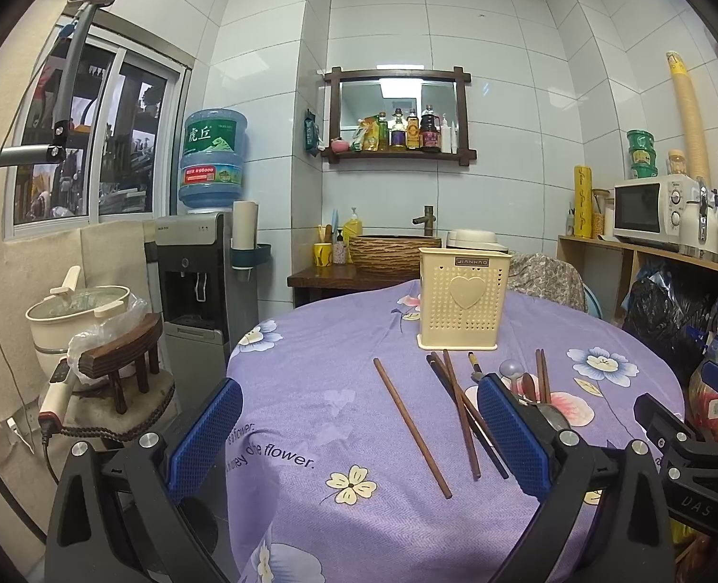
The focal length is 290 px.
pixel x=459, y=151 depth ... 124 cm
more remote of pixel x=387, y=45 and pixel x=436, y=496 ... Pixel x=387, y=45
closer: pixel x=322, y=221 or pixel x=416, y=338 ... Pixel x=416, y=338
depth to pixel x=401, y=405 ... 30 cm
